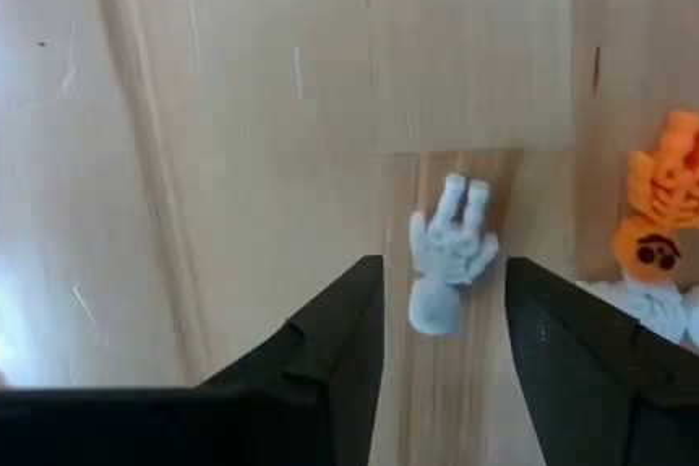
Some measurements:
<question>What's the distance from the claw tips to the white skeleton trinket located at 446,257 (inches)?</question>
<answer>0.3 in</answer>
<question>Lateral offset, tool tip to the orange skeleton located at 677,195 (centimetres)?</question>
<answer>Right by 4.4 cm</answer>
